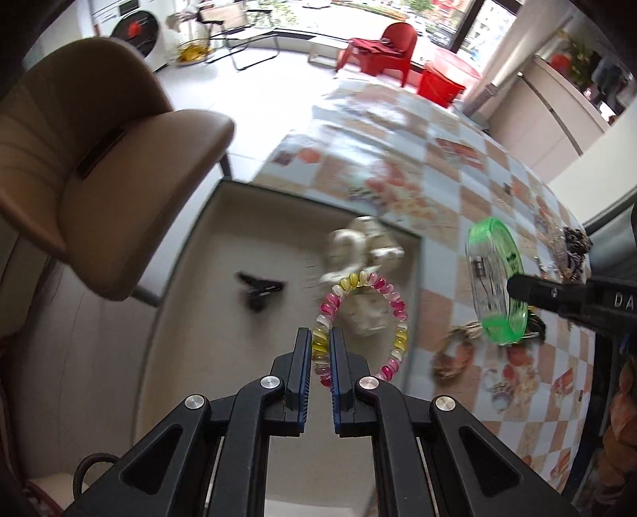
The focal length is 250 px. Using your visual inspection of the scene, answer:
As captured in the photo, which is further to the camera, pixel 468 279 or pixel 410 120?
pixel 410 120

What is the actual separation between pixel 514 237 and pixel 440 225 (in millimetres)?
164

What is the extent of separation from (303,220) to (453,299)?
18.7cm

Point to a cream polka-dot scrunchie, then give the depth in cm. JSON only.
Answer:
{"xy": [368, 243], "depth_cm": 20.3}

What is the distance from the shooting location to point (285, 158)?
0.279 metres

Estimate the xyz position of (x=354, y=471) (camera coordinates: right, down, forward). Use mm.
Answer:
(31, 189, 175)

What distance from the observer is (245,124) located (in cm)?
104.1

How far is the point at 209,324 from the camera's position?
7.81 inches

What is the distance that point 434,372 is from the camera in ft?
0.723

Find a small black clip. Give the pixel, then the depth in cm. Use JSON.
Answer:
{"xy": [259, 288], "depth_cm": 20.4}

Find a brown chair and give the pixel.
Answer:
(100,159)

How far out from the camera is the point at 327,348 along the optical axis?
4.83 inches

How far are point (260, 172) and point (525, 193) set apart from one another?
494 mm

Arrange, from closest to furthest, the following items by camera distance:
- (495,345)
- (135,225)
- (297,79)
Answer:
(495,345) → (135,225) → (297,79)

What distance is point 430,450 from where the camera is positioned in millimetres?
57

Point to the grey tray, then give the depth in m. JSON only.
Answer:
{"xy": [199, 255], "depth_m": 0.218}

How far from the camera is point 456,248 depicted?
0.275m

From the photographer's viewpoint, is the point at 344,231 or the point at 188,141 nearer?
the point at 344,231

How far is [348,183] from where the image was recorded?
28.1 centimetres

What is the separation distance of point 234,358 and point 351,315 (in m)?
0.106

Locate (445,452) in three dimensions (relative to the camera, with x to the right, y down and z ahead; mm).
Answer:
(34, 50, 48)
